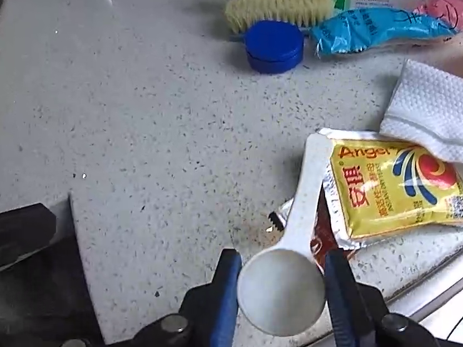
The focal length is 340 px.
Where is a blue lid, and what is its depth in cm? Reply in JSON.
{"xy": [274, 45], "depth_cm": 23.4}
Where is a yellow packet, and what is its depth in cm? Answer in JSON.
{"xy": [397, 191], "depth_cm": 17.8}
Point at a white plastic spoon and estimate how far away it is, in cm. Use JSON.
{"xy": [281, 292], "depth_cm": 11.3}
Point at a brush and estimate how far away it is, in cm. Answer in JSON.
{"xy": [281, 9], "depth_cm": 24.8}
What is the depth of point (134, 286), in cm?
16.8
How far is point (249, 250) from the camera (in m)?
0.177
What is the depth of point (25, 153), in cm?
21.7
